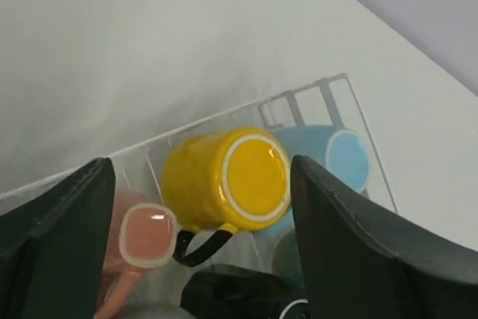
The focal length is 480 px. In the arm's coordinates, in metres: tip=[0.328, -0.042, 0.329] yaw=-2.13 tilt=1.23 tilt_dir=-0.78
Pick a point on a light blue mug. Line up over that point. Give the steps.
Light blue mug: pixel (337, 148)
Spot straight below the gripper: (6, 222)
Offset right in the picture ≈ 0.232 m
Offset up in the picture ≈ 0.061 m
Picture right, in the arm's axes = (cos(yaw), sin(yaw)) = (cos(-2.13), sin(-2.13)) = (-0.531, -0.848)
Picture up, in the arm's axes = (-sin(yaw), cos(yaw)) = (0.848, -0.531)
Move = offset right · picture right + offset up · picture up = 0.232 · (-0.531, -0.848) + 0.061 · (0.848, -0.531) = (-0.071, -0.229) m
Target = tip + move = (0.328, -0.042) + (-0.071, -0.229) = (0.257, -0.271) m
Length of the move = √((-0.071)² + (-0.229)²) = 0.240 m
Lined up to begin with (within 0.02 m)? 0.240 ≥ 0.02, so no
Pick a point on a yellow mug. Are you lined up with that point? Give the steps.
Yellow mug: pixel (225, 181)
Spot straight below the gripper: (6, 222)
Offset right in the picture ≈ 0.131 m
Offset up in the picture ≈ 0.029 m
Picture right, in the arm's axes = (cos(yaw), sin(yaw)) = (cos(-2.13), sin(-2.13)) = (-0.531, -0.848)
Picture up, in the arm's axes = (-sin(yaw), cos(yaw)) = (0.848, -0.531)
Move = offset right · picture right + offset up · picture up = 0.131 · (-0.531, -0.848) + 0.029 · (0.848, -0.531) = (-0.045, -0.126) m
Target = tip + move = (0.328, -0.042) + (-0.045, -0.126) = (0.283, -0.168) m
Length of the move = √((-0.045)² + (-0.126)²) = 0.134 m
Lined up (within 0.02 m)? 0.134 ≥ 0.02, so no
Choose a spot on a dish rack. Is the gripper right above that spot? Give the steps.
Dish rack: pixel (327, 100)
Spot straight below the gripper: (6, 222)
Offset right in the picture ≈ 0.271 m
Offset up in the picture ≈ 0.123 m
Picture right, in the arm's axes = (cos(yaw), sin(yaw)) = (cos(-2.13), sin(-2.13)) = (-0.531, -0.848)
Picture up, in the arm's axes = (-sin(yaw), cos(yaw)) = (0.848, -0.531)
Move = offset right · picture right + offset up · picture up = 0.271 · (-0.531, -0.848) + 0.123 · (0.848, -0.531) = (-0.040, -0.295) m
Target = tip + move = (0.328, -0.042) + (-0.040, -0.295) = (0.288, -0.337) m
Length of the move = √((-0.040)² + (-0.295)²) = 0.298 m
Lined up (within 0.02 m)? 0.298 ≥ 0.02, so no
